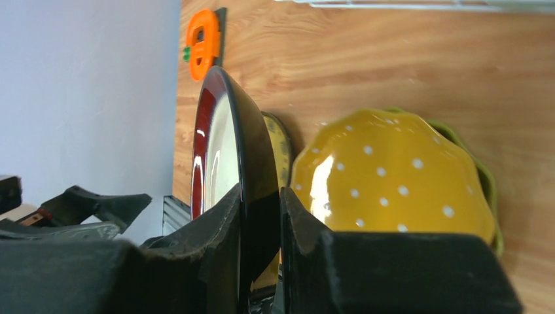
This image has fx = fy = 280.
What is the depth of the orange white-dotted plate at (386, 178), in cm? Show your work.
True size ≈ 18.0 cm
Edges: (294, 164), (480, 180)
Apparent size = √((480 - 294)² + (180 - 164)²) = 187 px
Depth = focal length × true size / apparent size = 280 × 18.0 / 187 = 27.0 cm
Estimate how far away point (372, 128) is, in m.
0.27
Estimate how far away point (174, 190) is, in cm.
75.8
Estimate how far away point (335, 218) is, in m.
0.30
